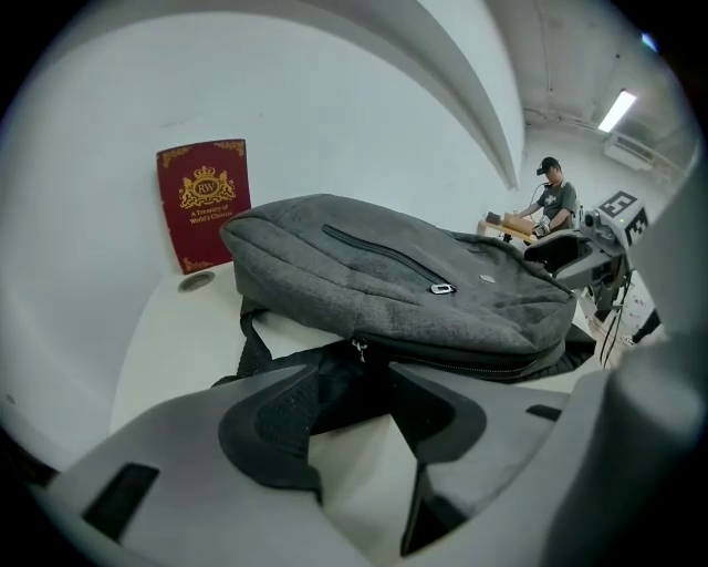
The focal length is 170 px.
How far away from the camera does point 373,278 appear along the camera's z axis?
0.482 feet

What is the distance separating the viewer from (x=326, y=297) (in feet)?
0.375

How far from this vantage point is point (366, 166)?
426mm

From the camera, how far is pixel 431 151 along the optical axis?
1.843 ft

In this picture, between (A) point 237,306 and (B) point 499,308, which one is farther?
(A) point 237,306

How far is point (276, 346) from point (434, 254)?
217mm

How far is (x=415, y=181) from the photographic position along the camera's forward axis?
579mm

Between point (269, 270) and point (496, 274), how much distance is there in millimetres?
319

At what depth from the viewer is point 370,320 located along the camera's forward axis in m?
0.103

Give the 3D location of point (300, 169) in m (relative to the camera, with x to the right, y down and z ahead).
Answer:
(-0.118, -0.259, 0.328)

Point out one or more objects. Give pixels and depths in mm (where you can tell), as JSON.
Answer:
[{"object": "backpack", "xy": [388, 288], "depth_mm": 131}, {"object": "red book", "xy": [202, 204]}]

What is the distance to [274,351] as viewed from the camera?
13.3 cm

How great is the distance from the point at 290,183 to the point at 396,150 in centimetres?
38.0

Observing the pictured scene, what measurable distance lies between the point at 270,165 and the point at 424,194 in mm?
625

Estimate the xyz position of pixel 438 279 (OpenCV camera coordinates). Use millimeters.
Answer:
(97, -5, 176)

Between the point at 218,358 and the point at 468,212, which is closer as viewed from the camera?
the point at 218,358

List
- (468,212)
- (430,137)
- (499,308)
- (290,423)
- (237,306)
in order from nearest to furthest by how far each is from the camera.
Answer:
(290,423)
(499,308)
(237,306)
(430,137)
(468,212)

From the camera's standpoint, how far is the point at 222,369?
10.9cm
